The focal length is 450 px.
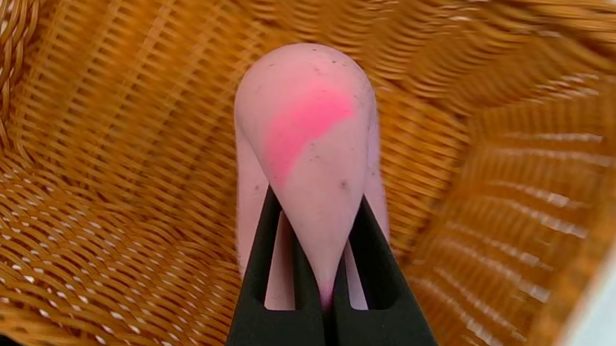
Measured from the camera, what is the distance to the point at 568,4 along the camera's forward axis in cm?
16.5

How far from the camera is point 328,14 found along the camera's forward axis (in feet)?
0.707

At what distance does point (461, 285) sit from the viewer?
0.680 feet

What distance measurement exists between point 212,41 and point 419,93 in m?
0.113

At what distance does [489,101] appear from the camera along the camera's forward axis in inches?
8.91

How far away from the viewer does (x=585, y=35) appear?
0.167 meters

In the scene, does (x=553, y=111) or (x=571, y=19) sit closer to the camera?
(x=571, y=19)

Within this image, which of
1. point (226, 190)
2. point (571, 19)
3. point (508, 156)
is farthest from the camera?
point (226, 190)

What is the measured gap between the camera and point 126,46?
238mm

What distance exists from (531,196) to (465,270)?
0.043m

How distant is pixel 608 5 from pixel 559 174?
6.3cm

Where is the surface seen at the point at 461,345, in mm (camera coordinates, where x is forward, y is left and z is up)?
(187, -62, -71)

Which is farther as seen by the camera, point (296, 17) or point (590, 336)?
point (590, 336)

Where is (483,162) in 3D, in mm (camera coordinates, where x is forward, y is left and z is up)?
(235, -87, 5)

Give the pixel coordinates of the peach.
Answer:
(307, 136)

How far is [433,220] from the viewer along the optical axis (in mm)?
247

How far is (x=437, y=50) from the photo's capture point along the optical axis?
208 millimetres

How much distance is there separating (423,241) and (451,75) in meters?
0.087
